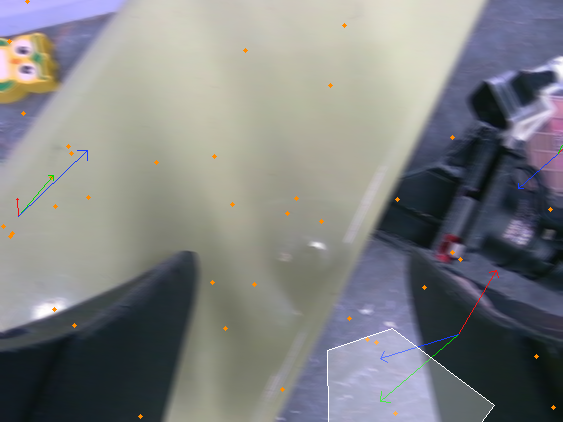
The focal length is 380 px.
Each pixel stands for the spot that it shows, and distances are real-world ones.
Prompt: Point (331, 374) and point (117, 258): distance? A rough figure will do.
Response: About 10 inches.

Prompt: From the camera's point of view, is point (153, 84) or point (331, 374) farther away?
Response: Point (331, 374).

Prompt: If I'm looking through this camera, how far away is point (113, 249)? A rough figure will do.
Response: About 6 inches.

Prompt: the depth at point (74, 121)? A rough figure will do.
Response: About 6 inches.

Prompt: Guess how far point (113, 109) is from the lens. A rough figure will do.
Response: About 6 inches.

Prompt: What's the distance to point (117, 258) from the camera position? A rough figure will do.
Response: About 6 inches.

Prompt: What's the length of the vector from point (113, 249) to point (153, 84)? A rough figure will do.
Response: About 3 inches.

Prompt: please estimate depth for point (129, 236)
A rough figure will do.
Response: About 6 inches.

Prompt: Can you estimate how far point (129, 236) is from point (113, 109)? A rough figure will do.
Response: About 2 inches.

